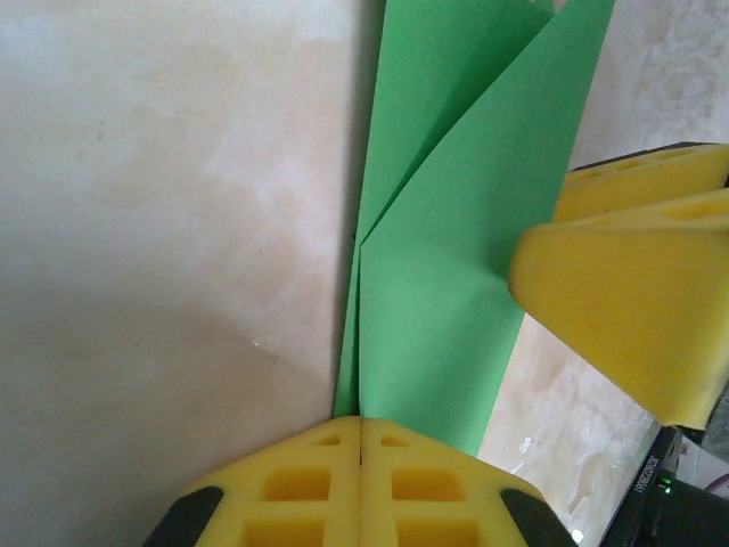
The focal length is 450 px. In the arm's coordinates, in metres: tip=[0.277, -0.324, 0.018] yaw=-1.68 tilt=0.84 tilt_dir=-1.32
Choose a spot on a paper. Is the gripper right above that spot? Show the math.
Paper: at (482, 88)
Where the gripper would land: (351, 435)
Error right in the image ≈ 0.033 m
Error up in the image ≈ 0.074 m
Image right, in the arm's axes = (cos(yaw), sin(yaw)) = (cos(-1.68), sin(-1.68)) = (-0.109, -0.994)
Image up, in the arm's axes = (-sin(yaw), cos(yaw)) = (0.994, -0.109)
Move = error right * image right + error up * image up = 0.033 * (-0.109, -0.994) + 0.074 * (0.994, -0.109) = (0.070, -0.041) m
Goal = tip + move = (0.277, -0.324) + (0.070, -0.041) = (0.347, -0.365) m
Length of the move = sqrt(0.070^2 + (-0.041)^2) = 0.081 m
Lined up (within 0.02 m)? 0.081 >= 0.02, so no
